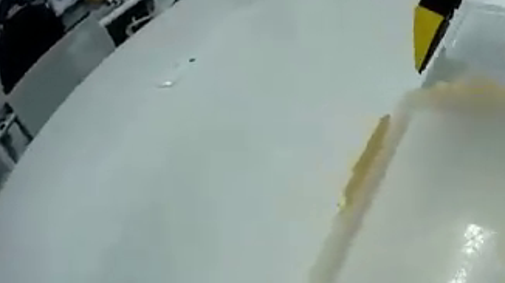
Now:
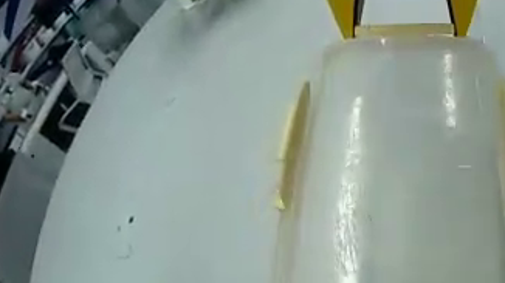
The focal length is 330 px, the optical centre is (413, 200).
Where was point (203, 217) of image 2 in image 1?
[268, 63]
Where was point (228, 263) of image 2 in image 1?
[278, 92]
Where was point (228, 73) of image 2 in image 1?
out of view
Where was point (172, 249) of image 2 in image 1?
[223, 82]
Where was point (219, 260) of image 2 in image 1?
[269, 89]
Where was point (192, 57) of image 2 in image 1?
out of view
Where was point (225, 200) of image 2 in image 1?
[297, 55]
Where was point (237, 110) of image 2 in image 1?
[331, 11]
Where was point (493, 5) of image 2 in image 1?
out of view
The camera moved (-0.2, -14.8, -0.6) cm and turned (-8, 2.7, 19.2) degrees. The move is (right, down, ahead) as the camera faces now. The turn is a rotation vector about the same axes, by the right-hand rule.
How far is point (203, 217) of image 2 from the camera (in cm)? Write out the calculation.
Same point in image 1: (268, 63)
Lens distortion: too large to triangulate
Depth ~ 29.8 cm
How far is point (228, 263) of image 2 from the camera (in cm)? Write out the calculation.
Same point in image 1: (278, 92)
Lens distortion: too large to triangulate
Depth ~ 26.7 cm
